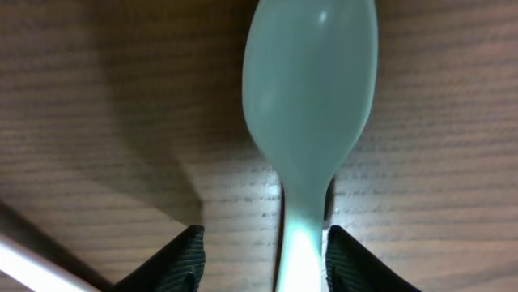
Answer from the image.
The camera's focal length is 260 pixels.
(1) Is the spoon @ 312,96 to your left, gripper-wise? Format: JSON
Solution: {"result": false}
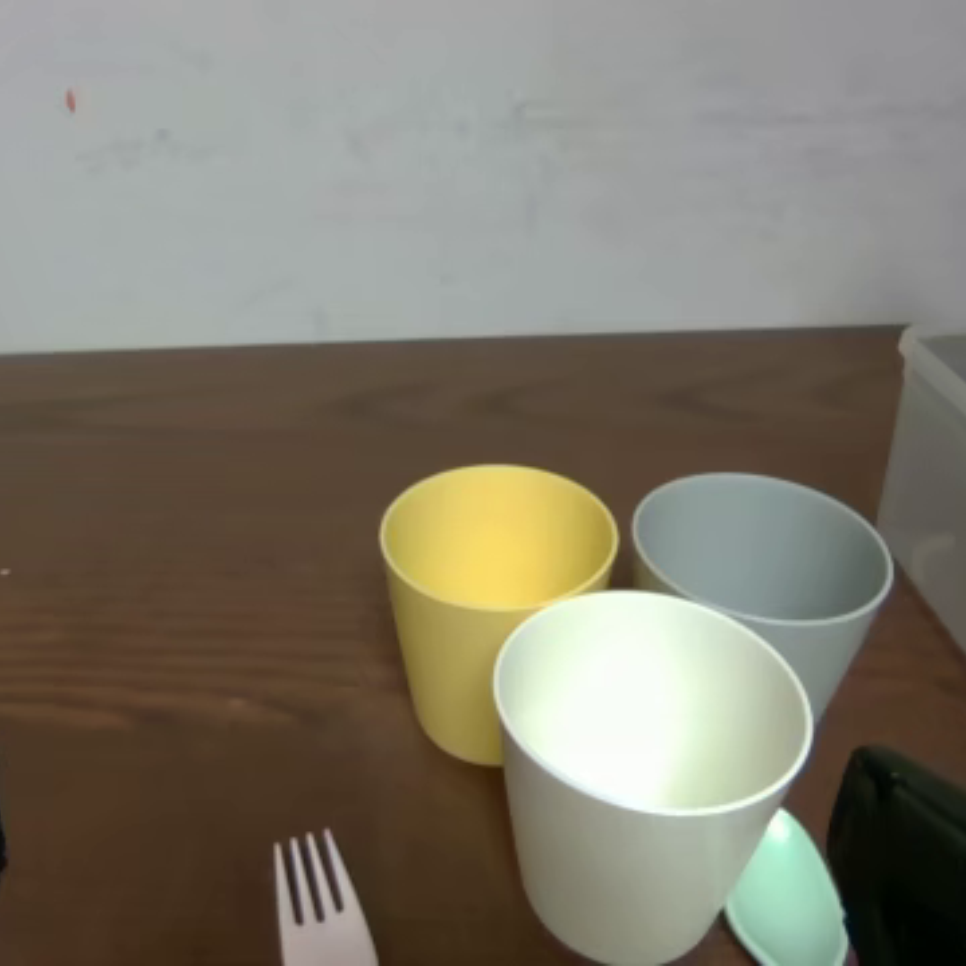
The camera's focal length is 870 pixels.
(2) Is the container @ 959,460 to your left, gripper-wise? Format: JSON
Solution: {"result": false}
